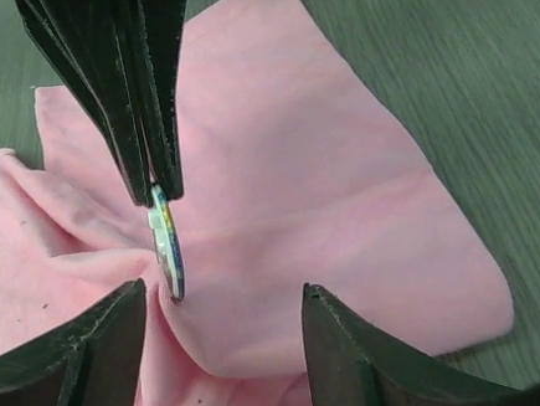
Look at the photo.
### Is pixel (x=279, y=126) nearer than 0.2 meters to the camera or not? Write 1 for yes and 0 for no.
0

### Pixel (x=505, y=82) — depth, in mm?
~251 millimeters

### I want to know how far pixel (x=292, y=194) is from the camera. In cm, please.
~24.5 centimeters

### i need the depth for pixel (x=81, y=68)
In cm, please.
~13.3 centimeters

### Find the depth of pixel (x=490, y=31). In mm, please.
~268 millimeters

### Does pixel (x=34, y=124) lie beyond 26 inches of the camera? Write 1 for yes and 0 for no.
0

